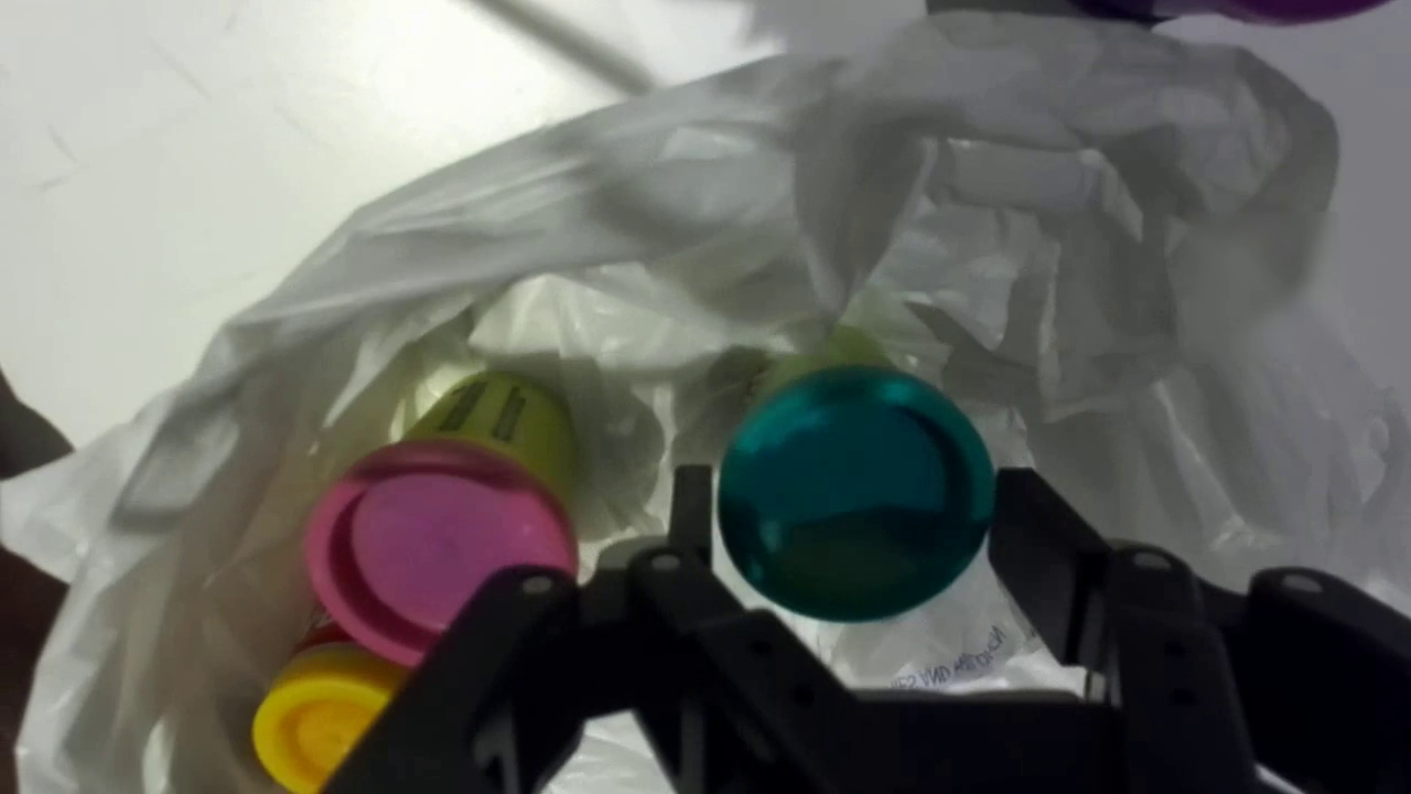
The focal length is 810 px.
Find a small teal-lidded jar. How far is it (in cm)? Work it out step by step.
Pixel: (854, 470)
Opposite edges: (747, 414), (959, 574)
Span in pixels = sqrt((959 - 747)^2 + (574 - 414)^2) = 266 px
Real span ≈ 5.2 cm
Distance = focal length * real span / span in pixels = 810 * 5.2 / 266 = 15.8 cm
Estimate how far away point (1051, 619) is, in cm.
13.9
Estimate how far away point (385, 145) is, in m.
0.175
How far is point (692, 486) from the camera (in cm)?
15.0
